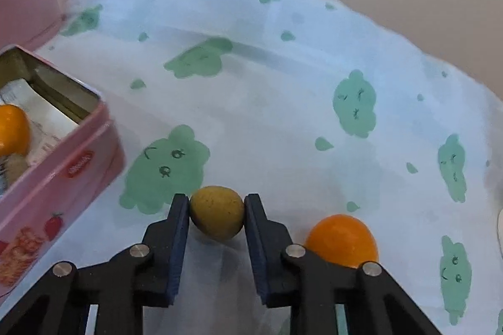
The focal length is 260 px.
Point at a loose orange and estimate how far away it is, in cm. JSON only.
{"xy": [341, 238], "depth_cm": 9.9}
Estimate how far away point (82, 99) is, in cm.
14.0
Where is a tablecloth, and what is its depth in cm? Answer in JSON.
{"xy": [294, 106], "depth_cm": 19.6}
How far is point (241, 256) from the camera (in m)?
0.120
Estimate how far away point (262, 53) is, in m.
0.227
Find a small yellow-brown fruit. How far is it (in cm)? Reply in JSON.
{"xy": [217, 211], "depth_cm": 10.9}
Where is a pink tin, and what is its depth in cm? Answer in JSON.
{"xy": [42, 211], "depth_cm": 9.8}
